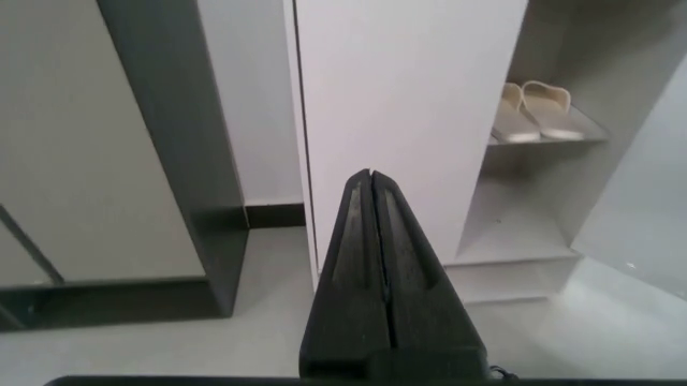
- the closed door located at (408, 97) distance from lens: 0.465 m.
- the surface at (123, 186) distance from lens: 0.510 m.
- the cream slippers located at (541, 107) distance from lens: 0.623 m.
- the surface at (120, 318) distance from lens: 0.716 m.
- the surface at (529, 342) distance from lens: 0.700 m.
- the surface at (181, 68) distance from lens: 0.553 m.
